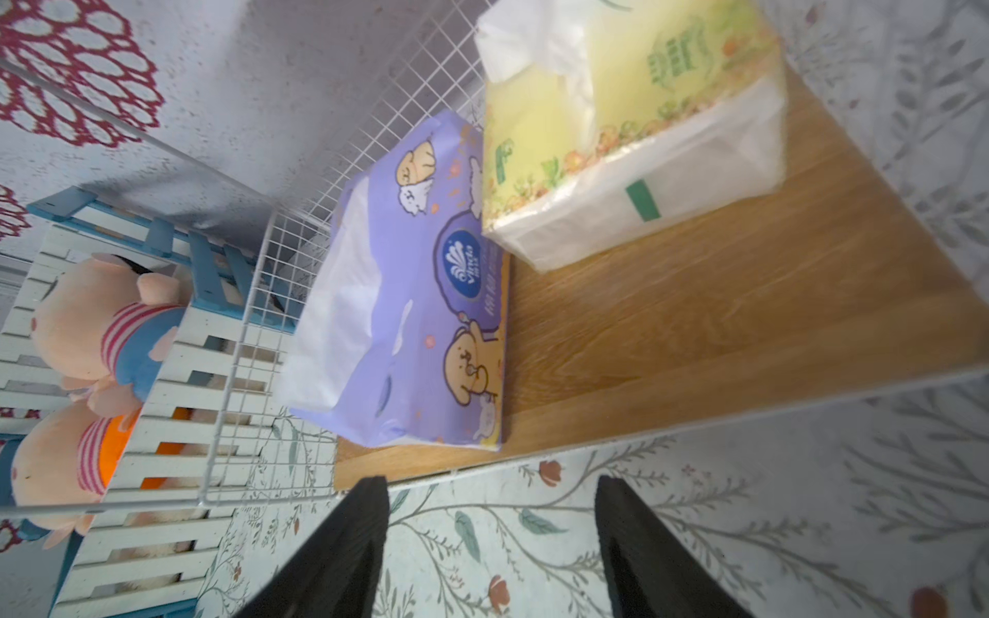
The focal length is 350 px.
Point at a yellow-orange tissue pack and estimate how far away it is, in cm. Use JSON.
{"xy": [636, 93], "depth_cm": 10.2}
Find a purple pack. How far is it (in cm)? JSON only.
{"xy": [393, 374], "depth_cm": 12.9}
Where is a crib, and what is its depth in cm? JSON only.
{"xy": [94, 228], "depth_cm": 33.3}
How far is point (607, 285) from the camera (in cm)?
14.6
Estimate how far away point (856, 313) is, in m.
0.096
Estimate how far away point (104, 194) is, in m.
0.418
